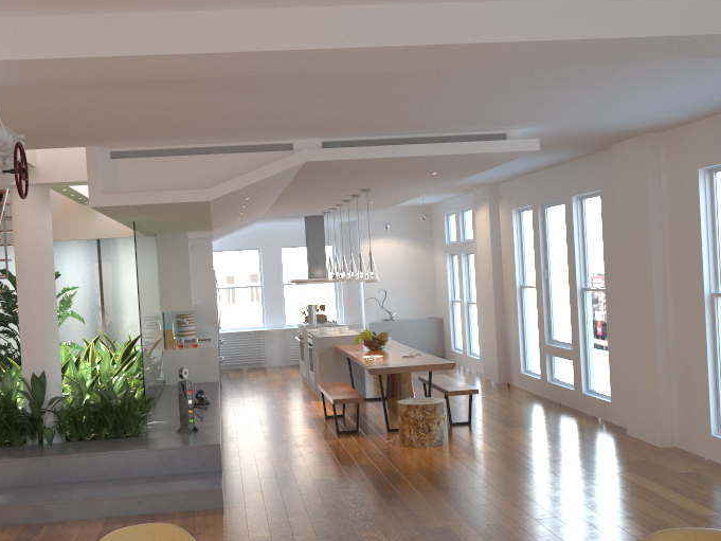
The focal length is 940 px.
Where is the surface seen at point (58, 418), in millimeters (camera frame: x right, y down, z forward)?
(-2567, 1261, 7839)

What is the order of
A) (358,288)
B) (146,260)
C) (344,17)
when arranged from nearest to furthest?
1. (344,17)
2. (146,260)
3. (358,288)

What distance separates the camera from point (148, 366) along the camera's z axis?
9298mm

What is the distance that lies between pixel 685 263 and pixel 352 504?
3.44 meters

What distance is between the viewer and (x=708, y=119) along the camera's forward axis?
7.44 meters

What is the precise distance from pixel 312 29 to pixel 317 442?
6.04 m

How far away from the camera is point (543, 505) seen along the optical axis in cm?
652

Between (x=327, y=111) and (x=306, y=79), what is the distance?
1.05 meters

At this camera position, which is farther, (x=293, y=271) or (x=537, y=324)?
(x=293, y=271)

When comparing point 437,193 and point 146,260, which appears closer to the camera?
point 146,260

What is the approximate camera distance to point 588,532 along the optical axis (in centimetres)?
585

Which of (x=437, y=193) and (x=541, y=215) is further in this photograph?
(x=437, y=193)

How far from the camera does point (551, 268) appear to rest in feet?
36.9

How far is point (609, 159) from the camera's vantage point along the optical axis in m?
9.28

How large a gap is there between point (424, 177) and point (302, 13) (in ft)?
17.0

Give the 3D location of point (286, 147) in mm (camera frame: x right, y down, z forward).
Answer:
(-568, -938, 7175)

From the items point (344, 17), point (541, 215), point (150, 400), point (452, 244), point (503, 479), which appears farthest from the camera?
point (452, 244)

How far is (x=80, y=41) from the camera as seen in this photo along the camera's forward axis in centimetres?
374

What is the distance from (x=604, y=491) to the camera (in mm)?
6822

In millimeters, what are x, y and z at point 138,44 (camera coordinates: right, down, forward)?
(-899, -912, 3770)

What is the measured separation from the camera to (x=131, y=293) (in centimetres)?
1219

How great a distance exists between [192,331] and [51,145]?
23.0 ft

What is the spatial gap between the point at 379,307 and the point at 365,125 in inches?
399
